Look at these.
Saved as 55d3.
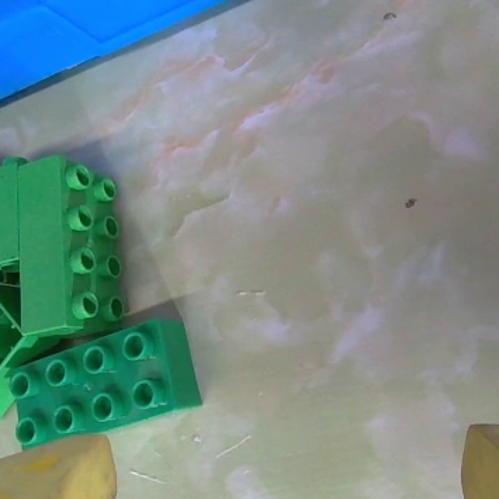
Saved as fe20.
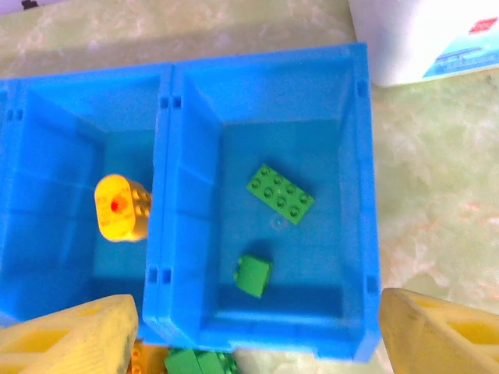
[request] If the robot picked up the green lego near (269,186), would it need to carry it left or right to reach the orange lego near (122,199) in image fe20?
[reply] Left.
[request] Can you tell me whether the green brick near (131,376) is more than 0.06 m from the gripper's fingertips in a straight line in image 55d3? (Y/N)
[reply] Y.
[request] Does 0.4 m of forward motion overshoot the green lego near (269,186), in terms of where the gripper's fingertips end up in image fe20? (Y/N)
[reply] Y.
